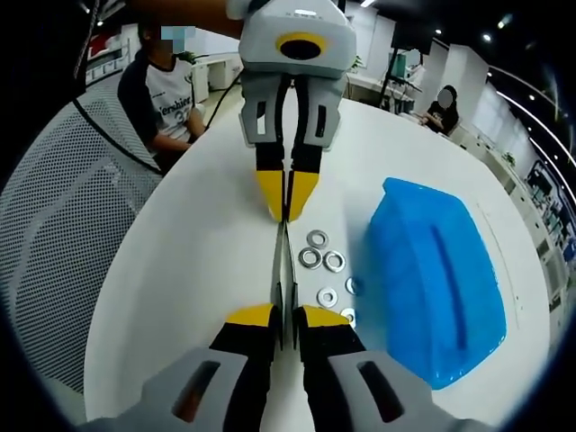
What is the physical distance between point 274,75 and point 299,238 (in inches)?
5.34

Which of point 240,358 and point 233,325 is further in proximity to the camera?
point 233,325

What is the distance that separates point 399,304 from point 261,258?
0.110 metres

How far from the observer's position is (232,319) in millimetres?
82

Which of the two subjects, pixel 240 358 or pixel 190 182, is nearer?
pixel 240 358

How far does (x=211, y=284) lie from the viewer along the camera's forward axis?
0.416 ft

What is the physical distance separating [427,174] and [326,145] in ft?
0.891

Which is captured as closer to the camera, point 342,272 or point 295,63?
point 295,63

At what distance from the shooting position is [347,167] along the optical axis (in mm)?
245

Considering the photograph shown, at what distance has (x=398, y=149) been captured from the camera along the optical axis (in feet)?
1.062

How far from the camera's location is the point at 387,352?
4.06 inches

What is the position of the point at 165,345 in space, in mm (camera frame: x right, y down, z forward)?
(-87, 87, 90)

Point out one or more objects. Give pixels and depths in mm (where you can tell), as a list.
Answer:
- mesh office chair (63, 226)
- blue container (432, 280): 144 mm

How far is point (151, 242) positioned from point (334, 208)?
18.1 centimetres

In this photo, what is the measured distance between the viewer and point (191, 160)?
0.221m

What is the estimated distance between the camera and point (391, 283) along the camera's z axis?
12.6 cm

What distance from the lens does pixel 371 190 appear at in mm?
220

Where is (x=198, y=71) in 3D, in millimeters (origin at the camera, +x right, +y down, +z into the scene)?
(-1511, -2461, 2158)
